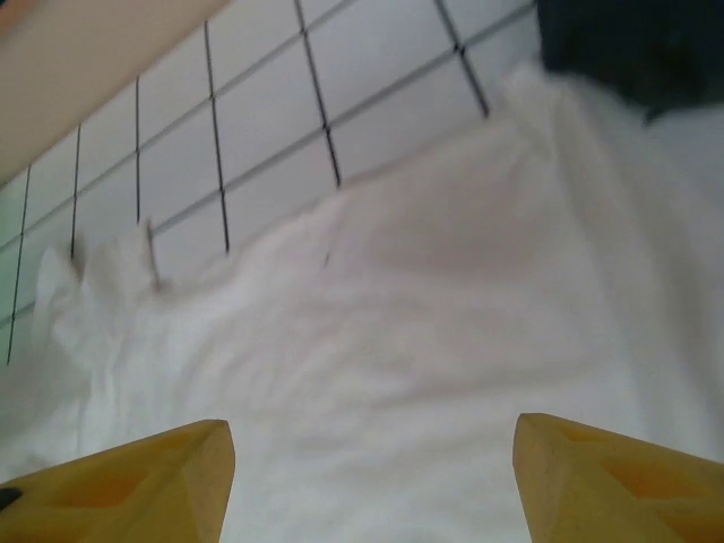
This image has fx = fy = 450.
Query: Depth to point 136,518, please. (Unit: m) Leave out the unit.
Result: 0.058
Query: How far into the scene is point 48,138, counting from the camera? (Unit: m) Leave out the unit.
Result: 0.509
Query: Any idea how far point 583,333 is from point 370,480? (Unit: m) Leave out the unit.
Result: 0.127
Query: Point 583,333 — depth? (Unit: m) Leave out the unit.
Result: 0.199
Query: Who's closer to the camera, point 431,522 or point 312,112?
Result: point 431,522
Query: what's the real distance point 136,518 to point 312,112
(Unit: m) Leave out the unit.
Result: 0.302
Query: Need depth of point 370,480 from the camera. (Unit: m) Leave out the unit.
Result: 0.229
